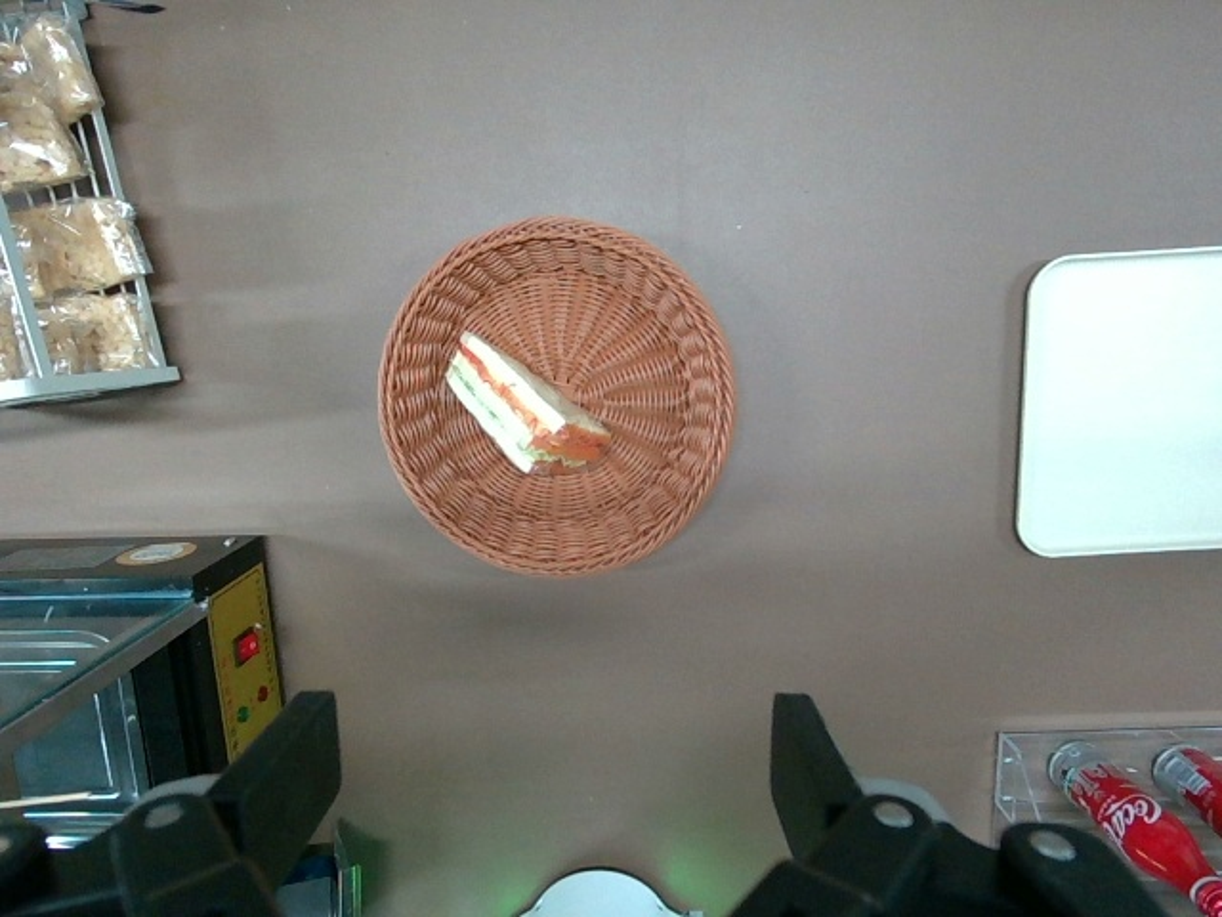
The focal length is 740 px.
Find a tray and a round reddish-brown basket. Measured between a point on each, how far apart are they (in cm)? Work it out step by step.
Tray: at (1127, 402), depth ≈ 64.7 cm
Round reddish-brown basket: at (669, 488), depth ≈ 64.4 cm
Offset in the image plane ≈ 41.0 cm
Depth offset = 64.7 − 64.4 = 0.3 cm
Distance = √(offset in the image plane² + depth offset²) = √(41.0² + 0.3²) = 41.0 cm
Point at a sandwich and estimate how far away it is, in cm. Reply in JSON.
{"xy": [524, 404], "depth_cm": 55.5}
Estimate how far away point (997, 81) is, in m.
0.603
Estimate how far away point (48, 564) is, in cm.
62.3
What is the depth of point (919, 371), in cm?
64.9
